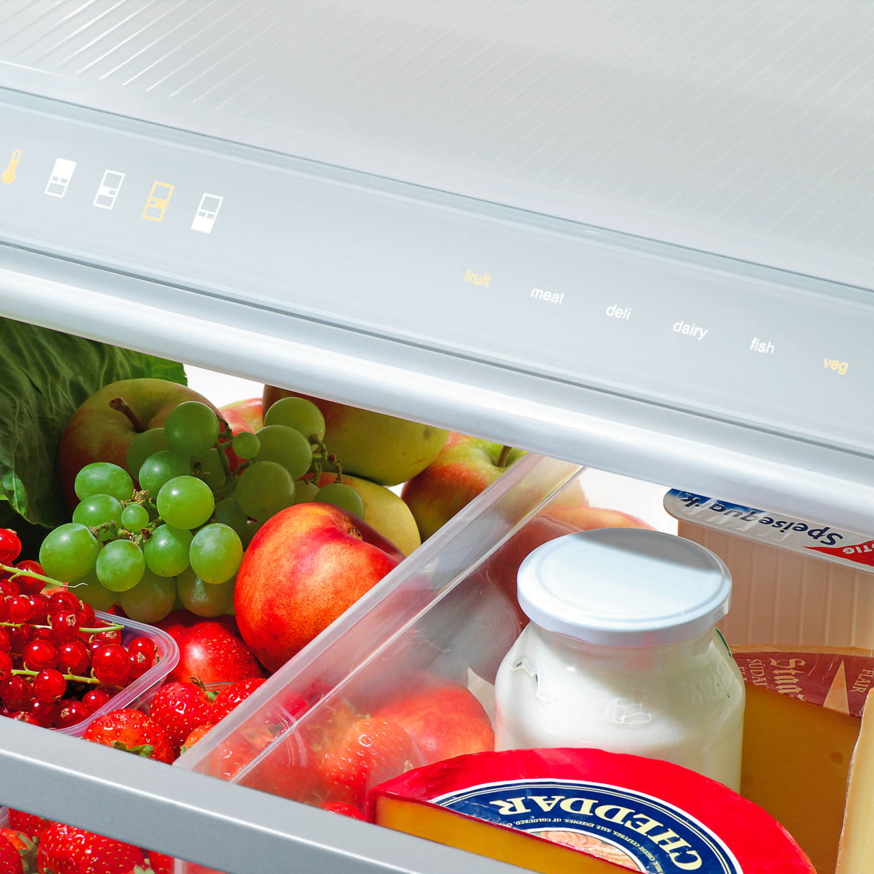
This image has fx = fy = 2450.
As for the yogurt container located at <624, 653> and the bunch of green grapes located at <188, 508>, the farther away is the bunch of green grapes.
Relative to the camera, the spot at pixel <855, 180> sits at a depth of thirty-two inches.
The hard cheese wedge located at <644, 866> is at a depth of thirty-one inches.
